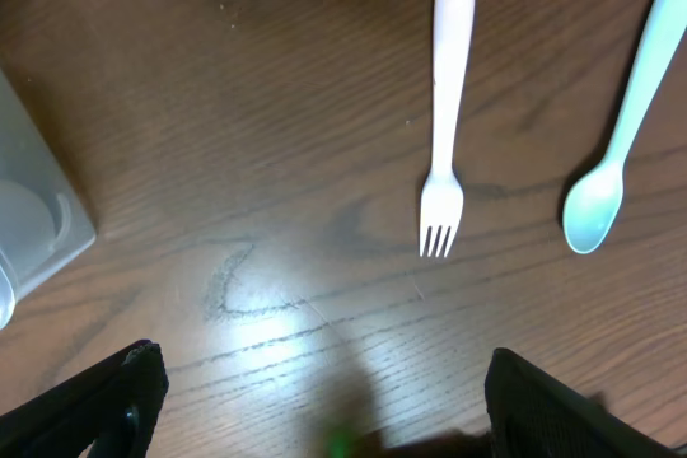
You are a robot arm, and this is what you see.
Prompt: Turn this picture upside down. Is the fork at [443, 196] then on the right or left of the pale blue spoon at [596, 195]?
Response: right

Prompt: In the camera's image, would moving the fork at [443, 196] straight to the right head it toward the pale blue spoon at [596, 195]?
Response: yes

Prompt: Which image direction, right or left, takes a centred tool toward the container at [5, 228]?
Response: left

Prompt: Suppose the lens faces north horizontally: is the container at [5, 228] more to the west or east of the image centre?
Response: west

